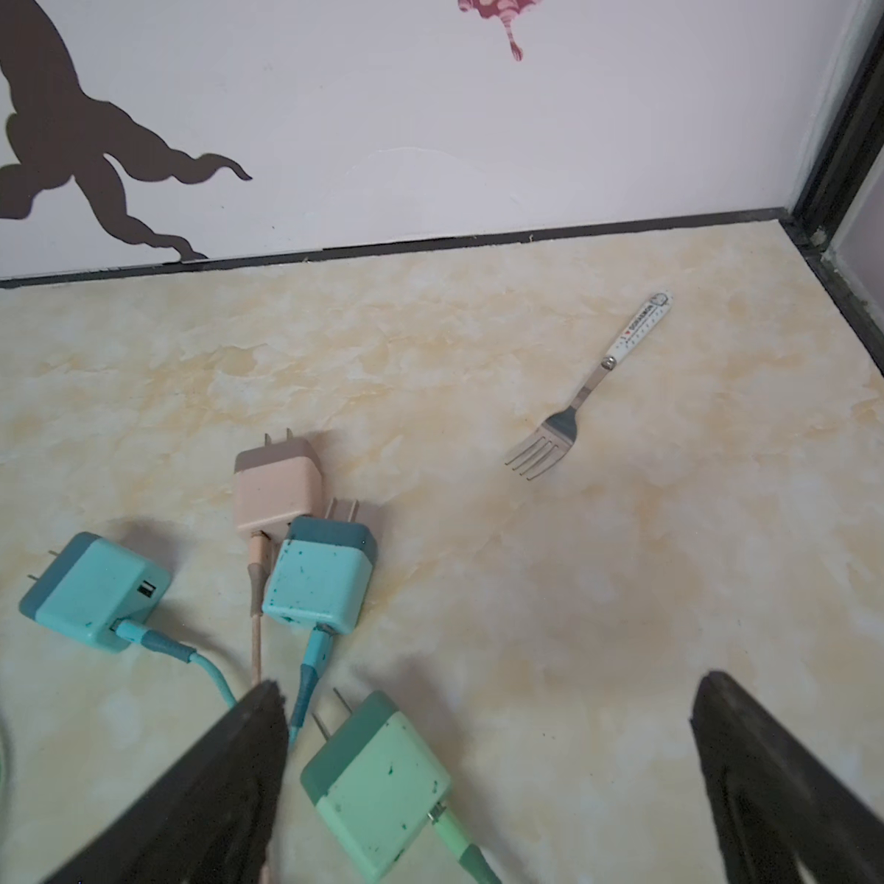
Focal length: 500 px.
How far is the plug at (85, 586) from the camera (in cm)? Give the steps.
Physical size ≈ 5.1 cm
Endpoints: (48, 567), (145, 619)
Size in the image = √((145 − 48)² + (619 − 567)²) = 110 px
Depth = focal length × physical size / size in the image = 500 × 5.1 / 110 = 23.2 cm
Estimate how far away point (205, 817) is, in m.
0.069
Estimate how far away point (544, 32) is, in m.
0.356
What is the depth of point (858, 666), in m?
0.221
